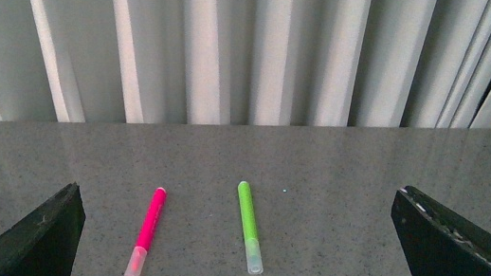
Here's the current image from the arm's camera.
Question: Quick sanity check: is the pink pen near (x=146, y=235) closer than 7 in to the end effector tips?
Answer: no

